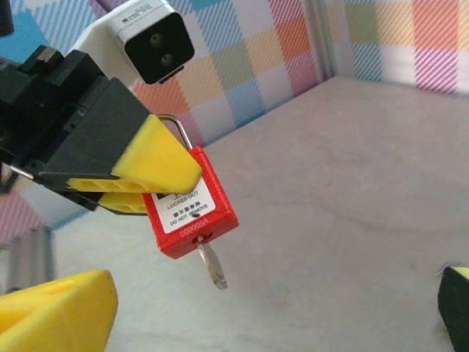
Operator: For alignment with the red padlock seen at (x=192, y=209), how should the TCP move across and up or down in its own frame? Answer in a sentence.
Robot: To center the red padlock seen at (x=192, y=209) on the tool axis, the gripper moves 1.6 inches left and 0.9 inches down.
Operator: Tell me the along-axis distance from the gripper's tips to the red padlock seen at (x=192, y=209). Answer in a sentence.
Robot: Along the tool axis, the red padlock seen at (x=192, y=209) sits beyond the tool tip by 2.7 inches.
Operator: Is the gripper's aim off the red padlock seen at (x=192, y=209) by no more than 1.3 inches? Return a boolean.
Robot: False
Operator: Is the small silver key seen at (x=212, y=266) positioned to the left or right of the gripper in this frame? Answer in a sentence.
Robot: Relative to my fingers, the small silver key seen at (x=212, y=266) is on my left.
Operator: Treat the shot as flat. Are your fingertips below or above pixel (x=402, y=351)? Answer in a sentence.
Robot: The fingertips appear above pixel (x=402, y=351) in the shot.
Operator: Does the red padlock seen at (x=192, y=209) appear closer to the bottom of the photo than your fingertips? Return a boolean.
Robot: False.
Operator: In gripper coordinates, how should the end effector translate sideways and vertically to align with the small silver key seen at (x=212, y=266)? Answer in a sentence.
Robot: The in-plane displacement from the gripper axis to the small silver key seen at (x=212, y=266) amounts to 1.2 inches left and 1.7 inches down.
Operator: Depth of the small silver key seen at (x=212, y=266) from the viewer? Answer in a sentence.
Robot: The small silver key seen at (x=212, y=266) is at a depth of 6.3 inches.
